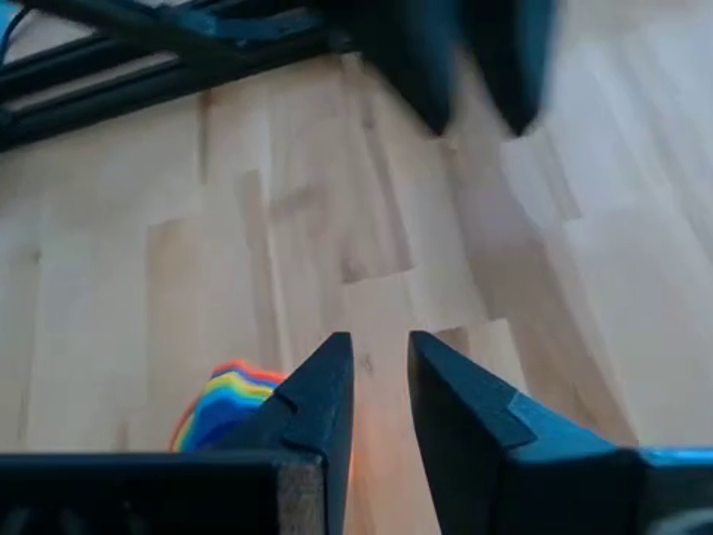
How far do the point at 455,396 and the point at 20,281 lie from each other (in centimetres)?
37.5

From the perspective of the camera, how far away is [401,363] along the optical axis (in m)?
0.273

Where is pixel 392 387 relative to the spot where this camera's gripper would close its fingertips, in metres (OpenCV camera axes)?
(0.014, 0.048, 0.160)

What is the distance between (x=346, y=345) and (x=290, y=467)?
0.190 ft

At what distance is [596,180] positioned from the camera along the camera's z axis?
0.944 ft

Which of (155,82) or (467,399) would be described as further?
(155,82)

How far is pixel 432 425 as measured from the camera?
0.087m

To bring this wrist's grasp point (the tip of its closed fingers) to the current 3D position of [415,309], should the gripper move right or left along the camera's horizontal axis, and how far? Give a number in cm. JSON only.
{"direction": "right", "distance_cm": 2.8}

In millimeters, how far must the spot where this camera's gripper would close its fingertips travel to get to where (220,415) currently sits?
130

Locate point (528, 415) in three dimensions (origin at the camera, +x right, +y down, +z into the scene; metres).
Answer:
(0.024, 0.021, 0.068)

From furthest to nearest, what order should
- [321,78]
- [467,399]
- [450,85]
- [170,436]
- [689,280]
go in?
1. [321,78]
2. [170,436]
3. [689,280]
4. [450,85]
5. [467,399]

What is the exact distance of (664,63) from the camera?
305 mm

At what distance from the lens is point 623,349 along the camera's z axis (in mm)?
255

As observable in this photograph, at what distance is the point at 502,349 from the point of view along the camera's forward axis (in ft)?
0.872

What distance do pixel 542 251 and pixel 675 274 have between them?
67mm

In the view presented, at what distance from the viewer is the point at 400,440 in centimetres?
25.9

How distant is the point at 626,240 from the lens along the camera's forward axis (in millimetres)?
273

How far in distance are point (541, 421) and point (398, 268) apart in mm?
226

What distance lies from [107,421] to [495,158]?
293 mm

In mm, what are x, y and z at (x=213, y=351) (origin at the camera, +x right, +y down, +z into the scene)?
(-89, 52, 296)

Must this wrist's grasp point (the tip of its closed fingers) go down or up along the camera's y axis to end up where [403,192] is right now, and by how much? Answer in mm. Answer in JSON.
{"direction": "up", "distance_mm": 67}

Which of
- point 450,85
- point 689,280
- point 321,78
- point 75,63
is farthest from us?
point 75,63

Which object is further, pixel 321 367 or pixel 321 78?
pixel 321 78

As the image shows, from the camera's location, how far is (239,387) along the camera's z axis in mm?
216

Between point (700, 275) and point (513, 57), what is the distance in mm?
223

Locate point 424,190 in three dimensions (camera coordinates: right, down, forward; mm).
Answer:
(42, -48, 306)
